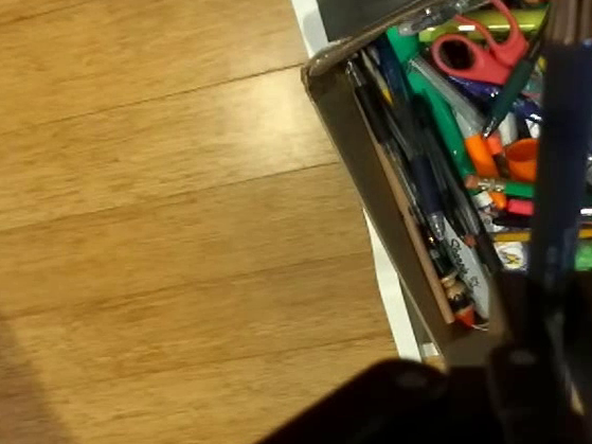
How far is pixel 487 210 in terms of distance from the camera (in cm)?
49.8

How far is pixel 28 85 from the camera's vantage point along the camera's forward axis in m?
1.131

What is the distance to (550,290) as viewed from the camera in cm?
15.3

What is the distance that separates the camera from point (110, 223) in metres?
1.178

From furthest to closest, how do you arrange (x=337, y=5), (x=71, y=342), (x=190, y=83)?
(x=71, y=342) → (x=190, y=83) → (x=337, y=5)

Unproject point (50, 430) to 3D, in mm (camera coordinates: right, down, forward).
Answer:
(-405, 350, 1367)

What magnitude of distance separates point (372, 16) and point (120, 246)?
2.229 ft

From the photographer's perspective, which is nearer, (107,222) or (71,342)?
(107,222)

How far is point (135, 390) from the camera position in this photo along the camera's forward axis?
1286 millimetres

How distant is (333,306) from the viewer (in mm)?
1129

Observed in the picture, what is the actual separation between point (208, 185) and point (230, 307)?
0.191 m

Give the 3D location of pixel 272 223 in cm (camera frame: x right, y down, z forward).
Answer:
(-3.0, 0.2, 110.3)

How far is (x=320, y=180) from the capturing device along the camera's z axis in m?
1.062

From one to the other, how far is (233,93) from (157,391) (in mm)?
511

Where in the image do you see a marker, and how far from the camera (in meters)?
(466,266), 0.506 meters

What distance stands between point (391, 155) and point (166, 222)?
696 mm

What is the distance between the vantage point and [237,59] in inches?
40.61

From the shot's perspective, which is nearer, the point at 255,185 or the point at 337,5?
the point at 337,5
